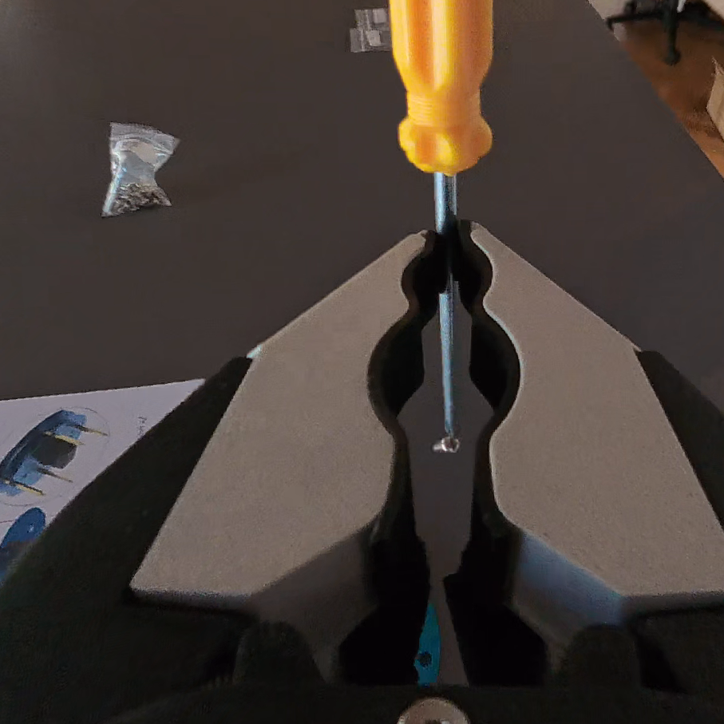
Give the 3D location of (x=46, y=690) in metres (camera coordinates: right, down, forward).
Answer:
(-0.027, 0.028, 0.066)

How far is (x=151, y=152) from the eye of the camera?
0.400m

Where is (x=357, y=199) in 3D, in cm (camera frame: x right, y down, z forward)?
(0.0, -10.2, 38.6)

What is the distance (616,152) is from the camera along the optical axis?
15.34 inches

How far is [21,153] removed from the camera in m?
0.459

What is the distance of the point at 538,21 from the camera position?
535 mm

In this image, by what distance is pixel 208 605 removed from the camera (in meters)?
0.070

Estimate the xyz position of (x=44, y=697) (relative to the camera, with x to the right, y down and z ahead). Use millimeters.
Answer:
(-27, 29, 65)

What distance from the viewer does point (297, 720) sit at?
56 millimetres

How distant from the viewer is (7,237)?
1.299 ft

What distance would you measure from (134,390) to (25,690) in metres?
0.252

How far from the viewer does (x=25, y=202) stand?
1.374 feet

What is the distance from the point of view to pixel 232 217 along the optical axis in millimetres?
386
